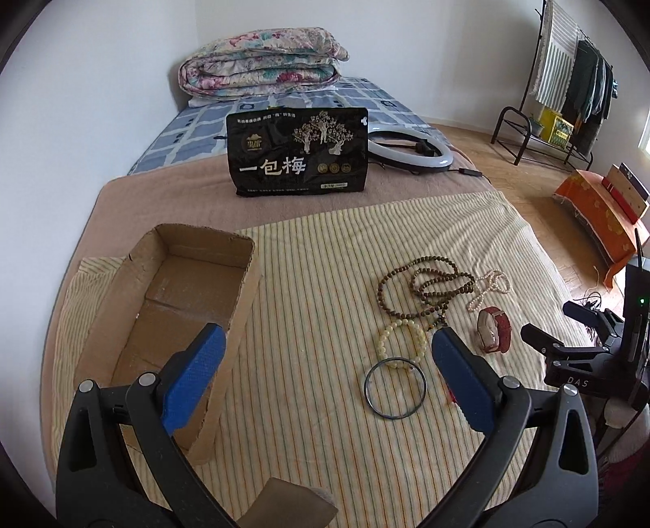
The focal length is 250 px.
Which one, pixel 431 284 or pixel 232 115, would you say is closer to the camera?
pixel 431 284

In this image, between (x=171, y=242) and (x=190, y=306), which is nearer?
(x=190, y=306)

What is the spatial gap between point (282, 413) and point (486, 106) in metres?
2.32

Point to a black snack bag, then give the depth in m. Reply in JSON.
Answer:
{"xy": [299, 152], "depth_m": 0.391}

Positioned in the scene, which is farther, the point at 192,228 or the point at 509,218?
the point at 509,218

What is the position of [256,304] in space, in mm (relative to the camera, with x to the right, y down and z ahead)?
(-85, 58, 293)

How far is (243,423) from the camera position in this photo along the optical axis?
0.20 m

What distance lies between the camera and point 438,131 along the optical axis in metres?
0.71

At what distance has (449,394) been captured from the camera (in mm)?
226

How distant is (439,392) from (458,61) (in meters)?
2.00

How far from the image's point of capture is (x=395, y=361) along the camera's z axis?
0.836 ft

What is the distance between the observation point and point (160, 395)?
5.9 centimetres

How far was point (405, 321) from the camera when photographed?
28.2 centimetres

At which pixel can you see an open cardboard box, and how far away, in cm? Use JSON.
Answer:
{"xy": [171, 309], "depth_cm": 27.1}

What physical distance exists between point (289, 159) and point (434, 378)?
1.258 feet

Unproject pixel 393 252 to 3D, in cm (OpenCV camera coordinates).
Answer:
(9.7, -0.5, 35.1)

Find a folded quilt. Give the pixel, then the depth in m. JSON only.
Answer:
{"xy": [264, 61], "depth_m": 0.802}

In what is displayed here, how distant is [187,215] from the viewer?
393 millimetres

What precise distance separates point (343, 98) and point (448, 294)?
909 millimetres

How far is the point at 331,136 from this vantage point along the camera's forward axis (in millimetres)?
380
